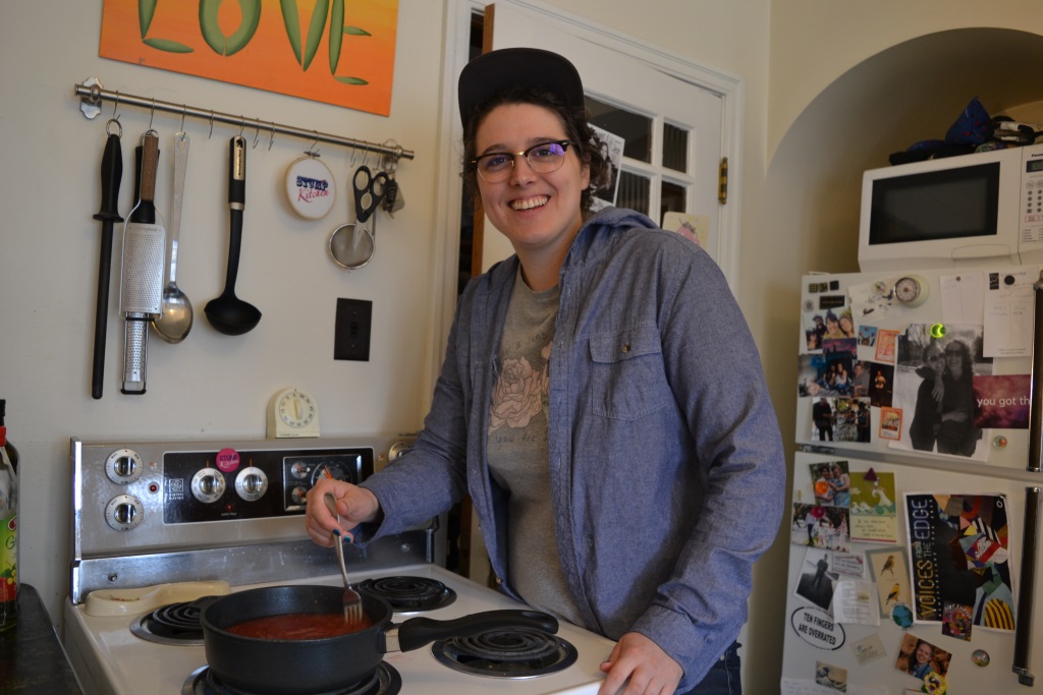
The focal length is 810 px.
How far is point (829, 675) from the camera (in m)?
1.995
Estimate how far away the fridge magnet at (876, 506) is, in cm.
195.0
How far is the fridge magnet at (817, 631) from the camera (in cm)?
203.3
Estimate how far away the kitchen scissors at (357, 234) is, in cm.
164.8
